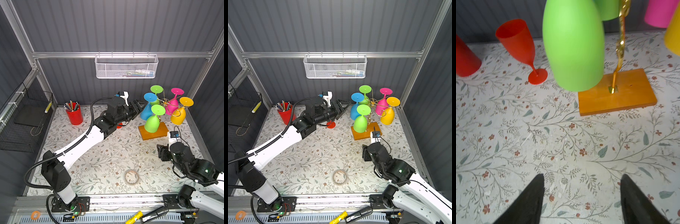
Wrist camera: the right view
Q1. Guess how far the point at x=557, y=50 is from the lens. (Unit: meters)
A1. 0.147 meters from the camera.

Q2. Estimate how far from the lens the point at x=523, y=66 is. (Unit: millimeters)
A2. Roughly 529 millimeters from the viewpoint.

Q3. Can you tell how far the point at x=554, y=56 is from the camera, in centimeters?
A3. The depth is 15.6 centimeters.

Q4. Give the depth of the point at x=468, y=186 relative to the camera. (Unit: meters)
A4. Roughly 0.352 meters from the viewpoint.

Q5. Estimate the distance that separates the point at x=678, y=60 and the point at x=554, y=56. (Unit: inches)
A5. I get 17.5 inches.

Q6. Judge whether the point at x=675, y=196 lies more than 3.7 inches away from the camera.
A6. yes

